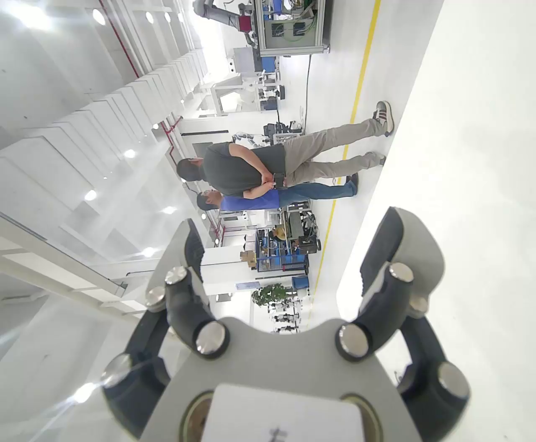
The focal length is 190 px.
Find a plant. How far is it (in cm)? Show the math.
Pixel: (270, 294)
Endpoints: (252, 299), (286, 289)
Apparent span = sqrt((286 - 252)^2 + (299 - 289)^2) = 35 px
Actual span: about 114.7 cm
Distance from the camera = focal length * actual span / apparent span = 190 * 114.7 / 35 = 622.7 cm
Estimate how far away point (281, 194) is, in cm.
175.5
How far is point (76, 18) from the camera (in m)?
2.383
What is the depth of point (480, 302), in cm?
25.2
